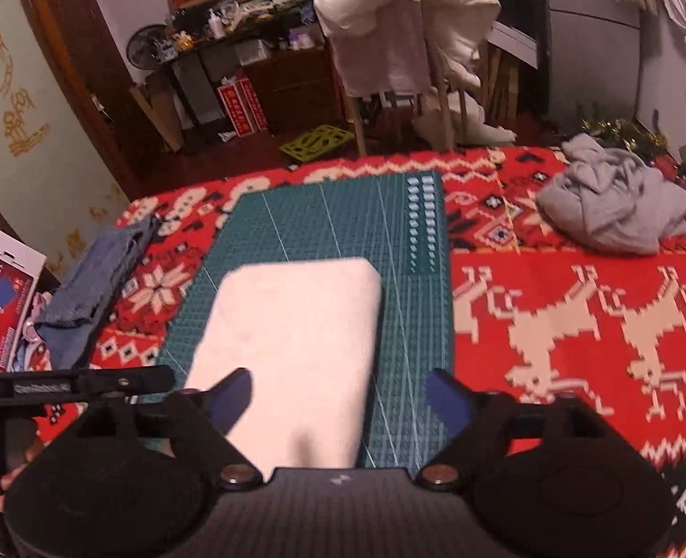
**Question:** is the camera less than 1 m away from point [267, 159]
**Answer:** no

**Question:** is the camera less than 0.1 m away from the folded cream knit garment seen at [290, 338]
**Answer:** no

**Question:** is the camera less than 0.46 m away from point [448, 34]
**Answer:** no

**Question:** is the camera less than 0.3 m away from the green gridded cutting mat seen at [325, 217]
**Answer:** no

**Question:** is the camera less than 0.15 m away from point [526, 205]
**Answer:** no

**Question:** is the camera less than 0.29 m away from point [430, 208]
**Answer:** no

